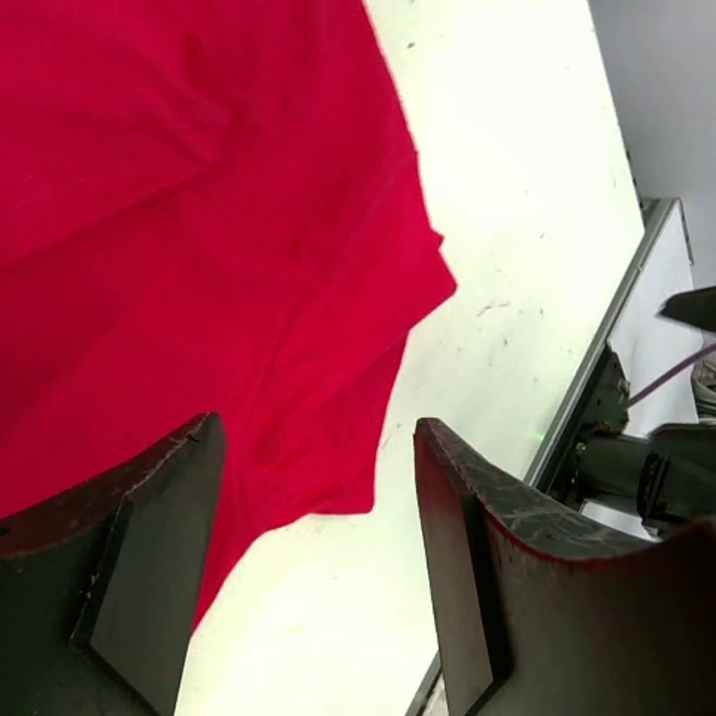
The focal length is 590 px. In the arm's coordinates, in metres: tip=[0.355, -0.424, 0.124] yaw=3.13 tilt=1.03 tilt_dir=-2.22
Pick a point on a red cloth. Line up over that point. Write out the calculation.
Red cloth: at (148, 212)
Spot straight below the gripper: (141, 385)
Offset right in the image: about 0.003 m
Offset up in the image: about 0.063 m
Image right, in the arm's axes = (cos(yaw), sin(yaw)) = (cos(3.13), sin(3.13)) = (-1.000, 0.012)
Image up, in the arm's axes = (-sin(yaw), cos(yaw)) = (-0.012, -1.000)
Move = offset right * image right + offset up * image up = 0.003 * (-1.000, 0.012) + 0.063 * (-0.012, -1.000) = (-0.004, -0.063) m
New position = tip + move = (0.355, -0.424) + (-0.004, -0.063) = (0.351, -0.487) m
Distance to move = sqrt((-0.004)^2 + (-0.063)^2) = 0.063 m
Lined up to begin with (within 0.02 m)? 0.063 >= 0.02, so no
